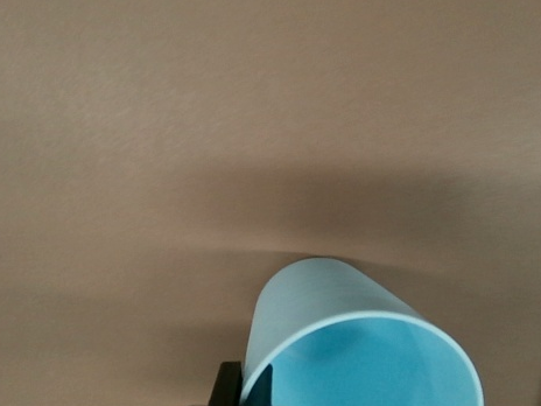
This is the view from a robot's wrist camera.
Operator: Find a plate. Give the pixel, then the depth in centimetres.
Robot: No plate visible.
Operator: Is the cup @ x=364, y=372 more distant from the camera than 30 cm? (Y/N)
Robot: N.
